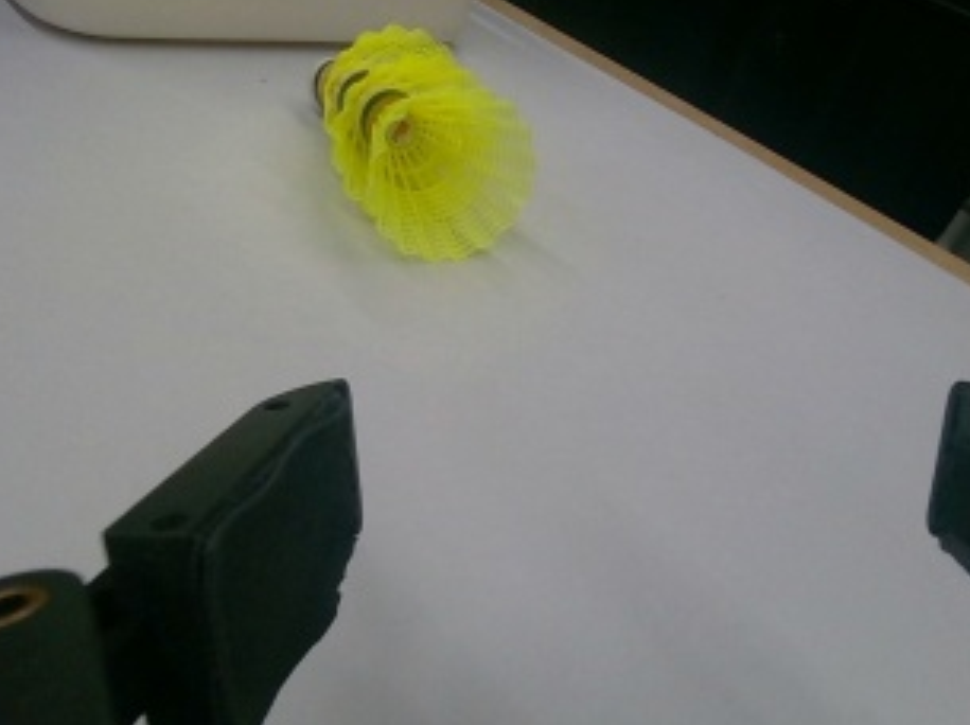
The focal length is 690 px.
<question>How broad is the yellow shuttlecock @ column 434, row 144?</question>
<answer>Approx. 6.3 centimetres</answer>
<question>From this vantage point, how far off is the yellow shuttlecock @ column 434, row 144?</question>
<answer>Approx. 26.7 centimetres</answer>
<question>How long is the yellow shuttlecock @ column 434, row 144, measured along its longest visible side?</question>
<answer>Approx. 9.6 centimetres</answer>
